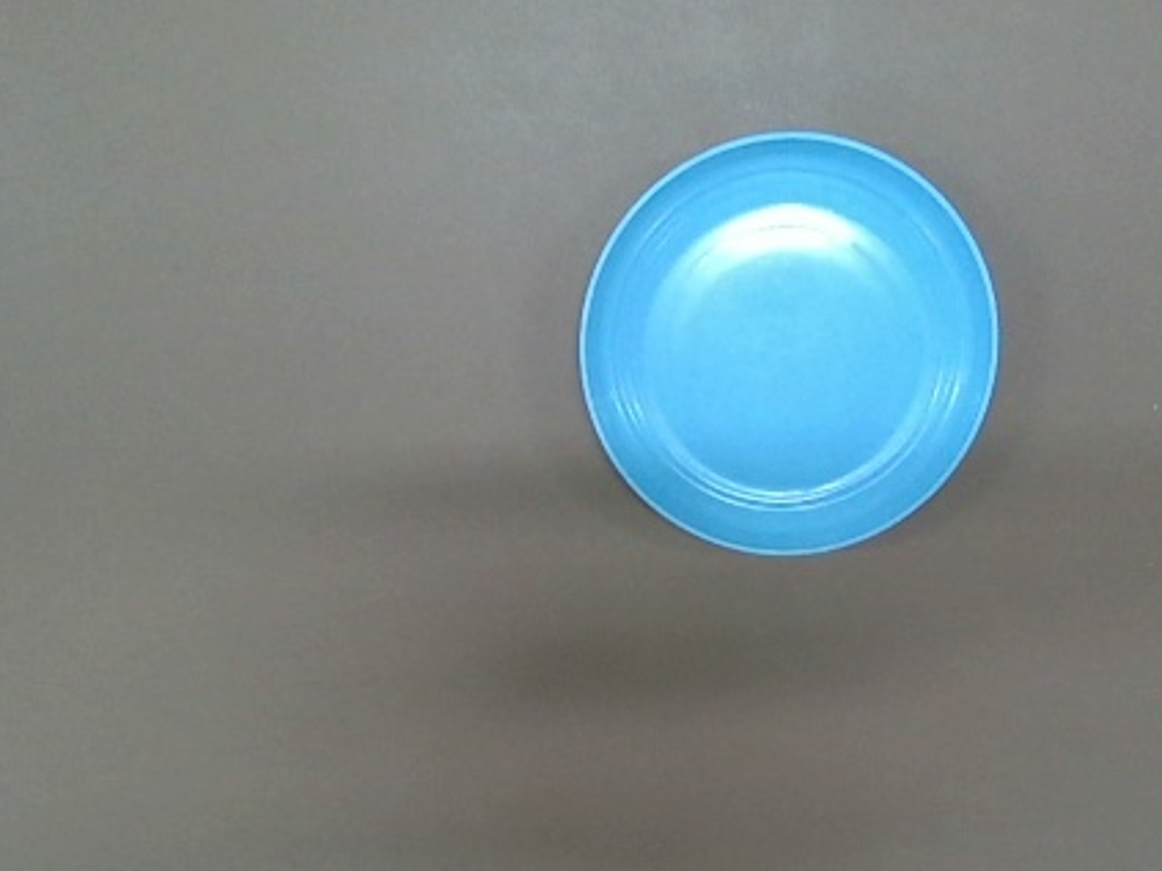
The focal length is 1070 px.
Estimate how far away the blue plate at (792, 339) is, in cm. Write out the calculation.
Physical span ≈ 19.8 cm
Edge pixels: (788, 133), (788, 556)
Apparent span = 556 - 133 = 423 px
Distance from the camera = focal length × physical span / apparent span = 1070 × 19.8 / 423 = 50.1 cm
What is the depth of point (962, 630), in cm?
56.7
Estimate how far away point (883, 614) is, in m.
0.564
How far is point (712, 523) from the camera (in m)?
0.533
